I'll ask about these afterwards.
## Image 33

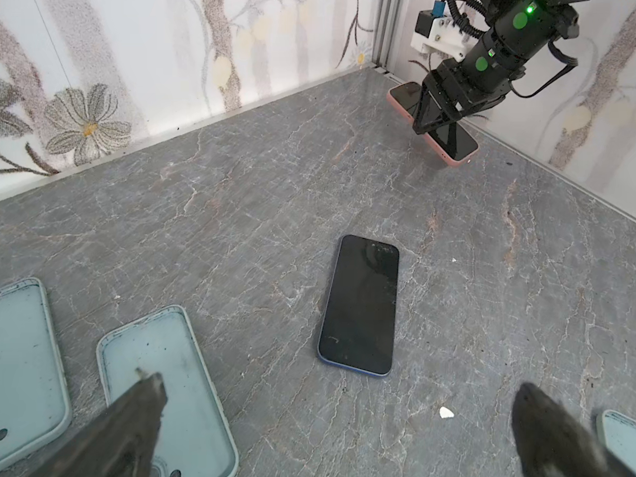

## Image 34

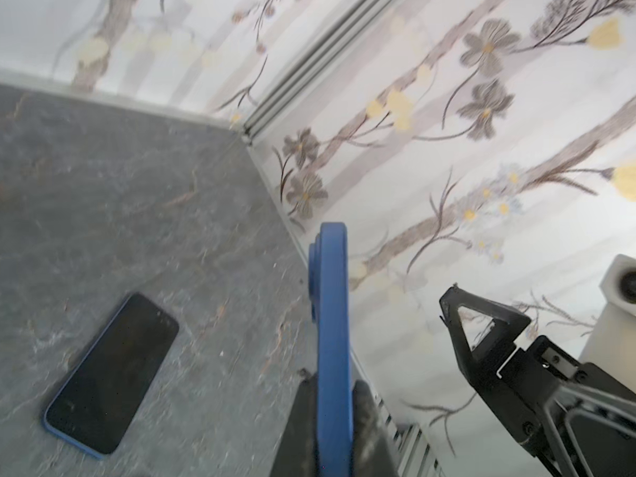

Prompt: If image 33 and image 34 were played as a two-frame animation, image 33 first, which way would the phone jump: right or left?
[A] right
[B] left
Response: B

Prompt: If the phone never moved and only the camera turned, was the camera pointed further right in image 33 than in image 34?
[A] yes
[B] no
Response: B

